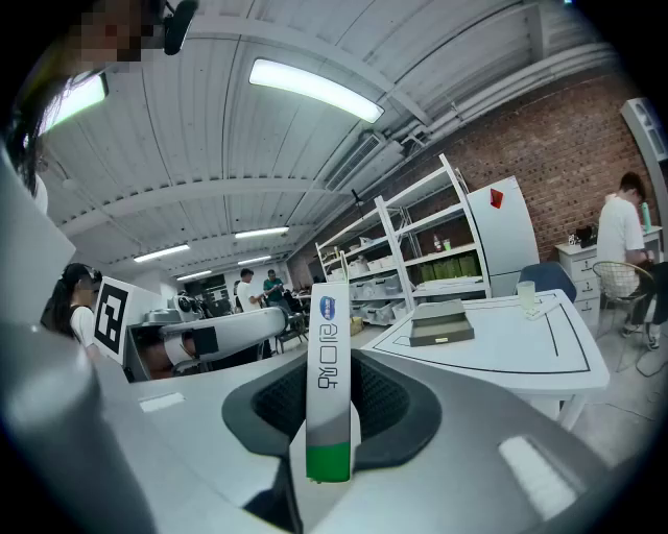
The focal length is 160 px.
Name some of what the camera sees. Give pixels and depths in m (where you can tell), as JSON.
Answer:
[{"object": "open box", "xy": [442, 325], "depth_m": 0.584}, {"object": "bandage box", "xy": [330, 359]}]

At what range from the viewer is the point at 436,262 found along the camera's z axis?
6.094 ft

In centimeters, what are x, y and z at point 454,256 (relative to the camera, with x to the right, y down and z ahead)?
(152.5, -19.8, 169.9)

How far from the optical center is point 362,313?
9.187ft

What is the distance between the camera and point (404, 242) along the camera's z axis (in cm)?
250.6

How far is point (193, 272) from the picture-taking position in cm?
440.6

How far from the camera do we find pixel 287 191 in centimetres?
240.4

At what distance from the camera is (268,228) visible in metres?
3.457

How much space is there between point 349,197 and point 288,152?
1.813 meters

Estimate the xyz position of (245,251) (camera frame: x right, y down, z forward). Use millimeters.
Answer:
(-3147, -713, 5211)

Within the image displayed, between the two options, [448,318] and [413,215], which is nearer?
[448,318]

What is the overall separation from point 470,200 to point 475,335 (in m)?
1.447

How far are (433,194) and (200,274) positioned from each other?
663.7 centimetres

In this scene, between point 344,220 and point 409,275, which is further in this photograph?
point 344,220

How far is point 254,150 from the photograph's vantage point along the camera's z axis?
1582mm

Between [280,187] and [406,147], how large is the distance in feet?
6.861

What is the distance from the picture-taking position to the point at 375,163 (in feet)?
6.787
